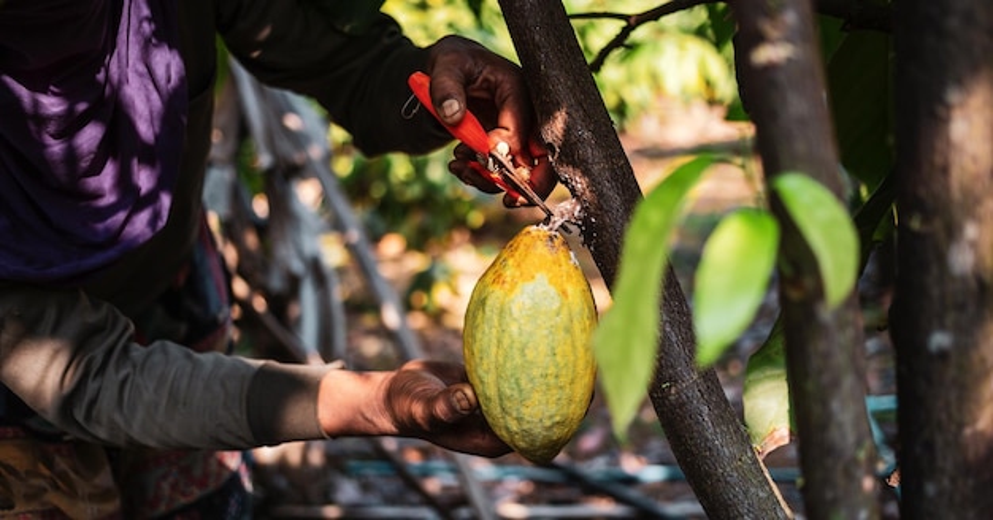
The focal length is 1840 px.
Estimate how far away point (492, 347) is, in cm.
132.2
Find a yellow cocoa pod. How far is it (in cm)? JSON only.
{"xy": [533, 343], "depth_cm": 130.8}
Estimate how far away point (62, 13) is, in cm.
144.4
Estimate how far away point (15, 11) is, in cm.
141.9
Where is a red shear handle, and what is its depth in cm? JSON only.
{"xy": [462, 127], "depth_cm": 147.2}
